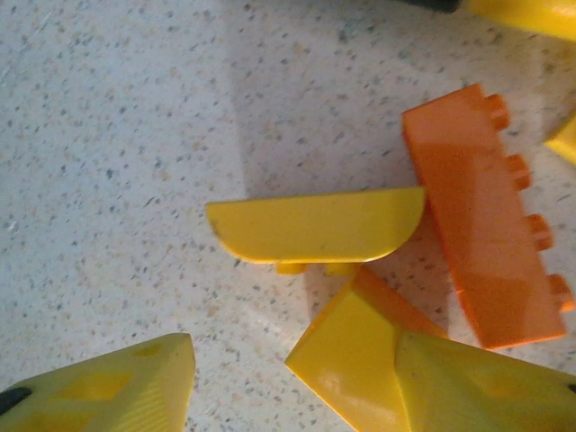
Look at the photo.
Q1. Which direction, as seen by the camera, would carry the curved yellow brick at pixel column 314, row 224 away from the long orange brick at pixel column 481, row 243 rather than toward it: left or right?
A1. Left.

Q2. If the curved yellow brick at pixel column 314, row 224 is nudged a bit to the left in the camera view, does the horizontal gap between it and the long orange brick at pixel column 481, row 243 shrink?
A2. No.

